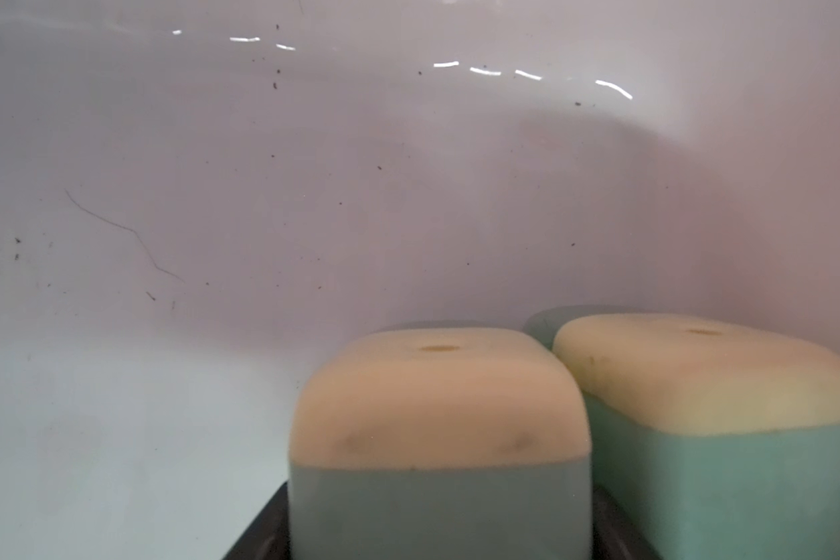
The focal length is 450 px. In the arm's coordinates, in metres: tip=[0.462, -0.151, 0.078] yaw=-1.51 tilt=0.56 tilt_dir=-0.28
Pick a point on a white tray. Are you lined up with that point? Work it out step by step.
White tray: pixel (70, 357)
Going straight down, the gripper lands at: (448, 495)
Gap right in the picture ≈ -0.104 m
Gap up in the picture ≈ 0.021 m
Picture right, in the arm's axes = (cos(yaw), sin(yaw)) = (cos(-1.51), sin(-1.51)) = (0.061, -0.998)
Picture up, in the arm's axes = (-sin(yaw), cos(yaw)) = (0.998, 0.061)
Move = gap right × picture right + gap up × picture up = -0.104 × (0.061, -0.998) + 0.021 × (0.998, 0.061) = (0.015, 0.105) m
Target = tip + move = (0.462, -0.151) + (0.015, 0.105) = (0.477, -0.046) m
Distance to move = √(0.015² + 0.105²) = 0.106 m
Lined up (within 0.02 m)? 0.106 ≥ 0.02, so no
